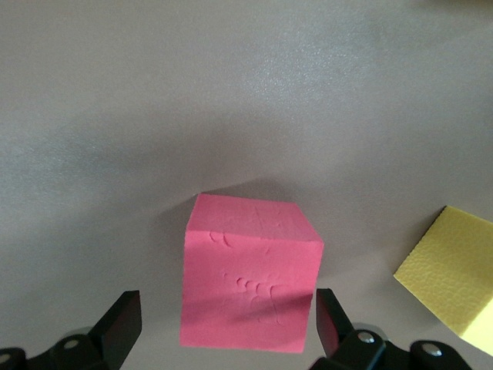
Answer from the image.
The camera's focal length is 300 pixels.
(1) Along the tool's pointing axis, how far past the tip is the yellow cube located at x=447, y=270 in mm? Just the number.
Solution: 10
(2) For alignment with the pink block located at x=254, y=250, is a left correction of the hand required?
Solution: no
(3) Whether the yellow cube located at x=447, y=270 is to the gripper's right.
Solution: yes
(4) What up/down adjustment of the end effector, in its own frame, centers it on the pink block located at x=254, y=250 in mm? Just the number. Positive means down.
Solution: -34
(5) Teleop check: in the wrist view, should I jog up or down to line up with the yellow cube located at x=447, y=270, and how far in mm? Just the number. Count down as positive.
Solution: -9
